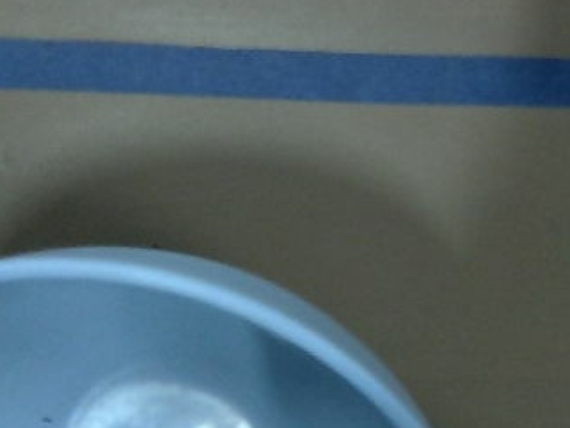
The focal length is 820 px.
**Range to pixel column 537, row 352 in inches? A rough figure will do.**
about 7 inches

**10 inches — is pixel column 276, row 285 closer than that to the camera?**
yes

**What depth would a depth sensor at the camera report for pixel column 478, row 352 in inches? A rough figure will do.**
about 7 inches

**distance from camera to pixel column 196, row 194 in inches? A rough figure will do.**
about 7 inches

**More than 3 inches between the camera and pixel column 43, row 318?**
yes

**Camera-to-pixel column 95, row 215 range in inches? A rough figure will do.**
about 7 inches

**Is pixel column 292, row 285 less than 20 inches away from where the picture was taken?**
yes

